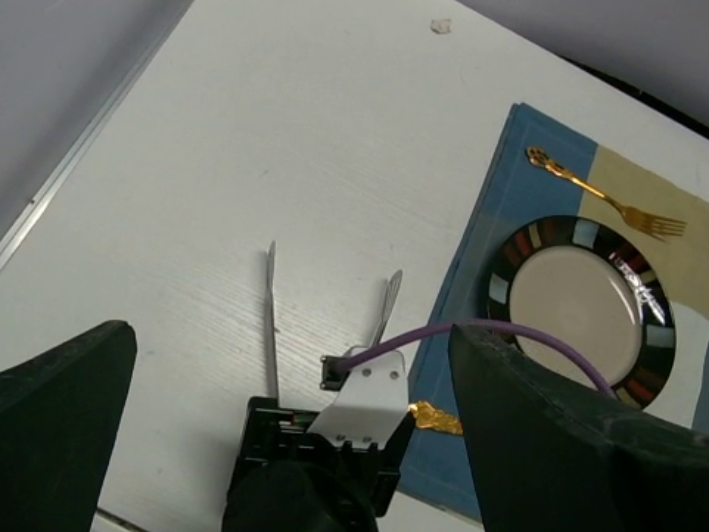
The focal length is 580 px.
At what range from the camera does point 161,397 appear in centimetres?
51.1

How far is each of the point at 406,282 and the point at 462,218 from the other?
0.340 feet

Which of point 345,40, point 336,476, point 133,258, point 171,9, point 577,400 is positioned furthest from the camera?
point 345,40

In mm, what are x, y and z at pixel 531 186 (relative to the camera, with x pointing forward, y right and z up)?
(689, 204, 92)

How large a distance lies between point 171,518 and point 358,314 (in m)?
0.25

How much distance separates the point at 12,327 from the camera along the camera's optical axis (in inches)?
19.48

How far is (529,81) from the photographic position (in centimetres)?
74.0

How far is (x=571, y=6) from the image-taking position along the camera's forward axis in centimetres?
72.3

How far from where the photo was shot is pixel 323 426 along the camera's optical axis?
1.318 feet

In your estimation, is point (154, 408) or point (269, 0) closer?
point (154, 408)

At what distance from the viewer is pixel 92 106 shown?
0.58m

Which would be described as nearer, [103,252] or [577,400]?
[577,400]

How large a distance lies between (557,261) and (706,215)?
0.24 meters

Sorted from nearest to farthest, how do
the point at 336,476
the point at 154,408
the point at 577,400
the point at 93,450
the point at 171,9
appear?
1. the point at 577,400
2. the point at 93,450
3. the point at 336,476
4. the point at 154,408
5. the point at 171,9

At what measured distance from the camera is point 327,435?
0.41 meters

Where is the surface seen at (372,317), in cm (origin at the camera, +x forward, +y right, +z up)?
(58.8, 1.7, -5.2)

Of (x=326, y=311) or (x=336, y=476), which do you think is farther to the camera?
(x=326, y=311)

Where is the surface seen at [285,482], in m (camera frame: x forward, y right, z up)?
(0.312, -0.038, -0.118)

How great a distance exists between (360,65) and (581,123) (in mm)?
287

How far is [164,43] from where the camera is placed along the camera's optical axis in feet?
2.05

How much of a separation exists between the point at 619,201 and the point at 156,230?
0.54 m

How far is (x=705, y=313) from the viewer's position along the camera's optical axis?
69.6 centimetres

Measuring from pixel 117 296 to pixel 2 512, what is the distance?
0.47 metres
